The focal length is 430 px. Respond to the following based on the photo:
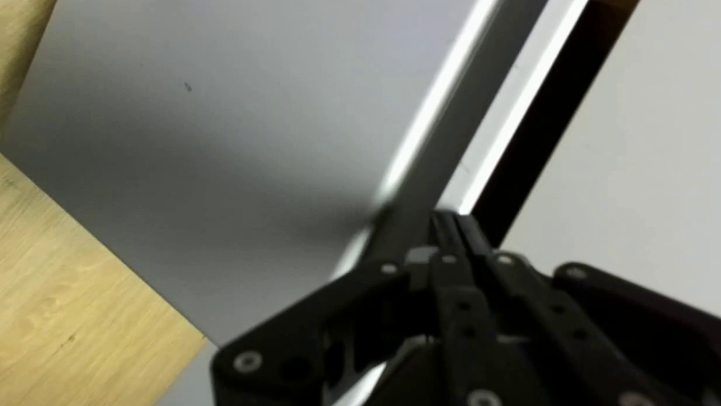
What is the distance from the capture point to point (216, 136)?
21.0 cm

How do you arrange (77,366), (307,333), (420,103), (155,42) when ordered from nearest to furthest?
(307,333) → (420,103) → (155,42) → (77,366)

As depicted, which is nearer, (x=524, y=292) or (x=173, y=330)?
(x=524, y=292)

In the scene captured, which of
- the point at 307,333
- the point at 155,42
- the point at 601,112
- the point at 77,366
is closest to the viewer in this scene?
the point at 307,333

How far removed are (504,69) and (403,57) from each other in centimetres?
3.9

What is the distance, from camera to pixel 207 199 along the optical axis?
0.699 ft

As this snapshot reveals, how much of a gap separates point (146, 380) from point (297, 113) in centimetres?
59.8

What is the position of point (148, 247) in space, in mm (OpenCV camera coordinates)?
(-114, 24, 231)

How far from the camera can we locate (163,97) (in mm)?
225

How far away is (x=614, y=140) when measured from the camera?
355 millimetres

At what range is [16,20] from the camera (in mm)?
310

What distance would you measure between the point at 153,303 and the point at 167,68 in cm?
43.5

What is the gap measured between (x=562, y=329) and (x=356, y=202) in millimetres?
105

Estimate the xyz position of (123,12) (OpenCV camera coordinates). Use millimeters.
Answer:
(-130, -104, 238)

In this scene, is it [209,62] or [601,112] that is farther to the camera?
[601,112]

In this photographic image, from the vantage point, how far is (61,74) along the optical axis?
26.6cm

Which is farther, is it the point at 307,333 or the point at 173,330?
the point at 173,330

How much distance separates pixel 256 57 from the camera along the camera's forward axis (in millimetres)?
200

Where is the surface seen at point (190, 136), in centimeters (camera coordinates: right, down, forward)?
(-8.6, -3.3, 21.7)

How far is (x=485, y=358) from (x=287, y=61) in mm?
157

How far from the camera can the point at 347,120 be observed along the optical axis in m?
0.182

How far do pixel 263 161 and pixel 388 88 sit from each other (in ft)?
0.220

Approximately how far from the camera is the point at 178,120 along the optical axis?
22.1cm
